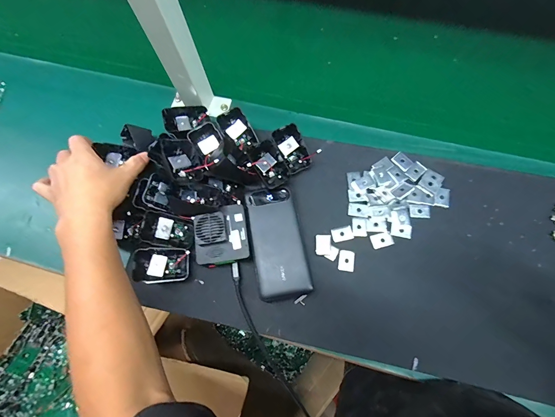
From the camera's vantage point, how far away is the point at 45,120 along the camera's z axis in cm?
52.4

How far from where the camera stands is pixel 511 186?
426 millimetres

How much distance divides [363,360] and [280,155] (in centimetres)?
29.7

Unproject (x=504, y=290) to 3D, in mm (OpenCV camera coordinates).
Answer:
(310, 112, 396)

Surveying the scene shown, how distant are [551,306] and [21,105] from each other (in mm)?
893

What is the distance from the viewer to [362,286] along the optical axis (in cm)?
39.7

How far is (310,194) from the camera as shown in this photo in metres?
0.434

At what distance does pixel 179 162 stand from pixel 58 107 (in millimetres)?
319

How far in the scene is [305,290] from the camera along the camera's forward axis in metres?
0.383

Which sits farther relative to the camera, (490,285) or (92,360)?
(490,285)

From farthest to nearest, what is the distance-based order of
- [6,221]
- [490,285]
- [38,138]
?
[38,138]
[6,221]
[490,285]

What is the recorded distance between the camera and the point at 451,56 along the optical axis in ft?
1.703

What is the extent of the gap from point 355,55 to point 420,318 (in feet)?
1.605

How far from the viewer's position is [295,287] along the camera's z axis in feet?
1.253

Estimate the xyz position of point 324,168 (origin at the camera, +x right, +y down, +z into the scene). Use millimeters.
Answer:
(73, -61, 447)

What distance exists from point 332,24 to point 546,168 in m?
0.437

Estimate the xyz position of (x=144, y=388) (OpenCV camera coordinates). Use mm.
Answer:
(-121, 163, 264)

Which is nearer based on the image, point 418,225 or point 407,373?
point 407,373

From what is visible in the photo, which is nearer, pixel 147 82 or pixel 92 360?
pixel 92 360

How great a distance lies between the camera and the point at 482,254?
0.402m

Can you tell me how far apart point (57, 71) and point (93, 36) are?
0.095 metres

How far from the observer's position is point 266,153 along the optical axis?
42.9 cm

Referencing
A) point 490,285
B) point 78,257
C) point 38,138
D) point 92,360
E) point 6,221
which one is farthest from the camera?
point 38,138
